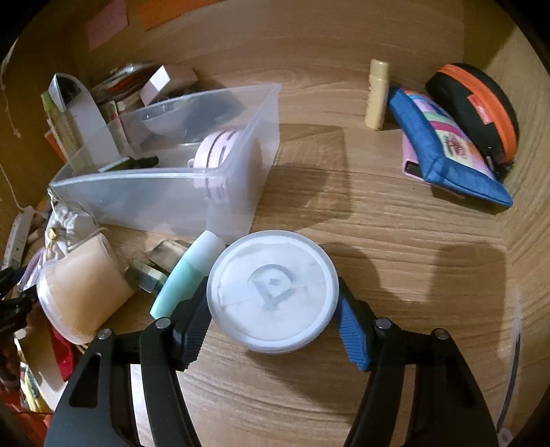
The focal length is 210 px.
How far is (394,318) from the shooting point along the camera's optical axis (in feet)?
0.359

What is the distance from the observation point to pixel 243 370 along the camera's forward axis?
0.102m

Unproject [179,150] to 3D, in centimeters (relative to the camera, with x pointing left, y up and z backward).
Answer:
(12.9, 11.0, -26.4)

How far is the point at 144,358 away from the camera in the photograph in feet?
0.168

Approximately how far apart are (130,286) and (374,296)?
16.4 cm

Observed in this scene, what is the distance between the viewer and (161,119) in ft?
0.790

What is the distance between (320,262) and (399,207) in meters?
0.113

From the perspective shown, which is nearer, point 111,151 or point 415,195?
point 415,195

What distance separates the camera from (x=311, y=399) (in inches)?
3.45

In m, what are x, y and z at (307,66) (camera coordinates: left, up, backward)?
(-0.051, 0.235, -0.238)

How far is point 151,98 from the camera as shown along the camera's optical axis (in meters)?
0.244

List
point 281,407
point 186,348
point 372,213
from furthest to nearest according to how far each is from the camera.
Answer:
1. point 372,213
2. point 281,407
3. point 186,348

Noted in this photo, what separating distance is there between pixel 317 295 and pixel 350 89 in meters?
0.300

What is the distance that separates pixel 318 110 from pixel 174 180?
10.83 inches

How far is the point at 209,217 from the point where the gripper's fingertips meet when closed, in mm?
60

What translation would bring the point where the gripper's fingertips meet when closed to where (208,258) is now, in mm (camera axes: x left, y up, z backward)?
(42, 18, -2)

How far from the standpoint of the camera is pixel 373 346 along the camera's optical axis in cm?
6.3

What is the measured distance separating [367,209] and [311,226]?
0.172ft

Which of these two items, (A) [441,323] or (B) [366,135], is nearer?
(A) [441,323]

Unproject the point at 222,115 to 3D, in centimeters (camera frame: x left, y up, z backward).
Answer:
(6.0, 13.7, -22.7)

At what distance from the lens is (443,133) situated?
128mm

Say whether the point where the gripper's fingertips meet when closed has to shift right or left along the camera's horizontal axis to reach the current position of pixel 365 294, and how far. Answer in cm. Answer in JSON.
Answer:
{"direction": "right", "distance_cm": 5.9}

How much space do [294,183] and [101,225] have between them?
227 mm

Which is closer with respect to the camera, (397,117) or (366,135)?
(397,117)

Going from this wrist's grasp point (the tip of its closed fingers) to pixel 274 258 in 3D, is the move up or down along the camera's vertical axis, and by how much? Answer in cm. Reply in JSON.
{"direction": "up", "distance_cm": 2.2}

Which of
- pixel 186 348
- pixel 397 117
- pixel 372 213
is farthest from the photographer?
pixel 397 117

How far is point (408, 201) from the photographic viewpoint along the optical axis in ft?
0.544
